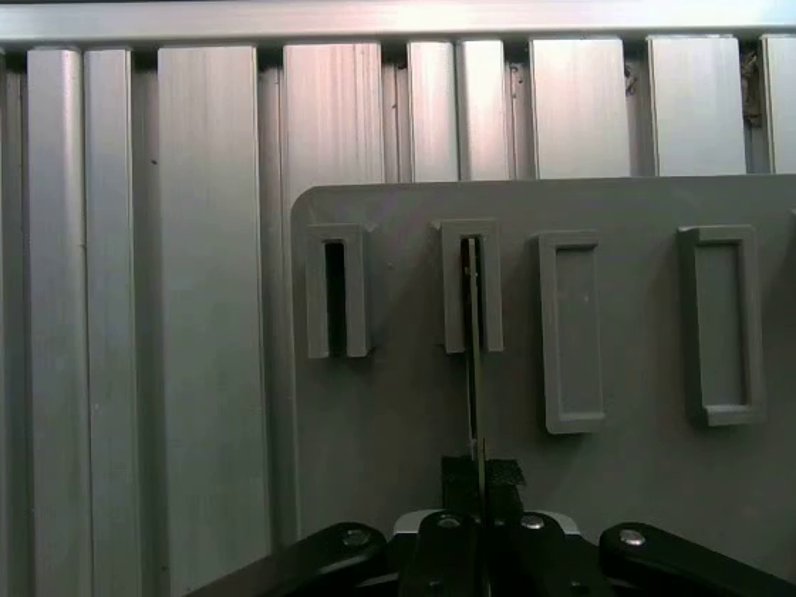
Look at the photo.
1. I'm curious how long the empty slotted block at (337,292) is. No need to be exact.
34 mm
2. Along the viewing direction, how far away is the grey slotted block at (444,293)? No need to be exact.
156 mm
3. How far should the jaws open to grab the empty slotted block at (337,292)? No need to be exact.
16 mm
